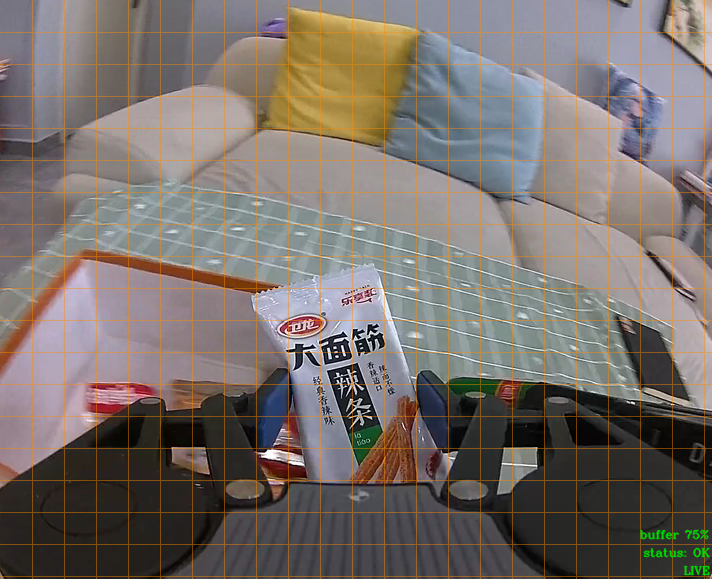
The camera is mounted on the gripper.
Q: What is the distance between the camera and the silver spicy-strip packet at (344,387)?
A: 144 millimeters
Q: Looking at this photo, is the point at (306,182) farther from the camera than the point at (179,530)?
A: Yes
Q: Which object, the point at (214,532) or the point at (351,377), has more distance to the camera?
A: The point at (351,377)
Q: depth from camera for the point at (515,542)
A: 47 millimeters
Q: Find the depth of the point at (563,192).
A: 1022 millimeters
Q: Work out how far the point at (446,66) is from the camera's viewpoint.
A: 894 millimeters
